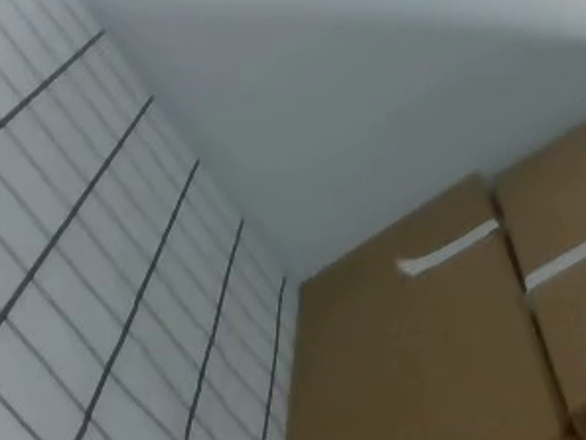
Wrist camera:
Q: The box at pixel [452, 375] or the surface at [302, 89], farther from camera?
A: The surface at [302, 89].
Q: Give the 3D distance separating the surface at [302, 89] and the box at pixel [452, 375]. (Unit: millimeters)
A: 255 millimeters.
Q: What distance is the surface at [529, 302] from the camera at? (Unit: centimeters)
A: 55.4 centimeters.
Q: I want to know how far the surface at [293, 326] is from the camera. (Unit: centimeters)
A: 72.1 centimeters.
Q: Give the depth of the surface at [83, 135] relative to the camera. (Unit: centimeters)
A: 59.6 centimeters.
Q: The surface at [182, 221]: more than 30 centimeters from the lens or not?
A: Yes.
